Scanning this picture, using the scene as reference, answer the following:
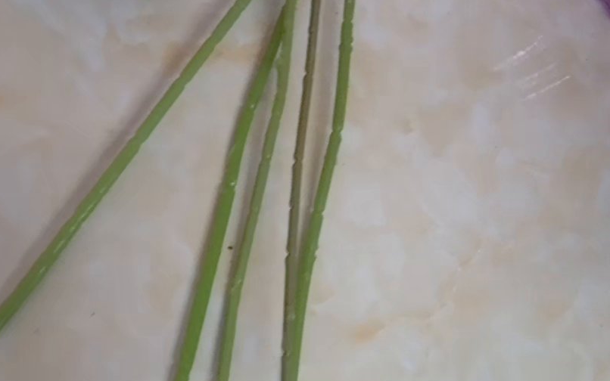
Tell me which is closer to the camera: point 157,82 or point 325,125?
point 157,82

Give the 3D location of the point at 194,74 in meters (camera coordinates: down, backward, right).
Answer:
(-0.045, -0.215, -0.048)

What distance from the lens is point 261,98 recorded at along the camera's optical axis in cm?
23.6

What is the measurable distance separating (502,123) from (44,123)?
8.84 inches

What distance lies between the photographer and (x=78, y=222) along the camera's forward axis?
7.24 inches

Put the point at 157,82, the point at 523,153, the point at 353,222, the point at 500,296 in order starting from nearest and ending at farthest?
the point at 157,82 → the point at 353,222 → the point at 500,296 → the point at 523,153

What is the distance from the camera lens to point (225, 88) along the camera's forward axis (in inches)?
9.03

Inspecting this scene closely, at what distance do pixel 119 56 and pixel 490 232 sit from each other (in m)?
0.192

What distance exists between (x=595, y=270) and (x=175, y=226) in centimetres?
22.3

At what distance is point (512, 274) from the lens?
271mm

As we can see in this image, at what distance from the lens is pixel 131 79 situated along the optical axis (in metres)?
0.212

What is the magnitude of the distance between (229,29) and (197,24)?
0.049ft

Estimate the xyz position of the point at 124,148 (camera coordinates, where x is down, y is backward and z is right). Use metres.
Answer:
(-0.016, -0.197, -0.073)

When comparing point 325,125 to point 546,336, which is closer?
point 325,125

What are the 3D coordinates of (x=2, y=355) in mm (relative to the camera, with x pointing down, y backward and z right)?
(56, -165, -111)

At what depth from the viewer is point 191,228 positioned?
207 millimetres

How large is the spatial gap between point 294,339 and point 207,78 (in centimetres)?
11.2

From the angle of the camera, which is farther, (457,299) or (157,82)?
(457,299)

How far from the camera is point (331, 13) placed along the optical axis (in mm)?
263

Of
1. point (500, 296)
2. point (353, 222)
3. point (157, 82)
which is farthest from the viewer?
point (500, 296)

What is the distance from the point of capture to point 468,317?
0.254 metres

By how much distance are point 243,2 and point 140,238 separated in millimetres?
107

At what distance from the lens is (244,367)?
0.203 meters
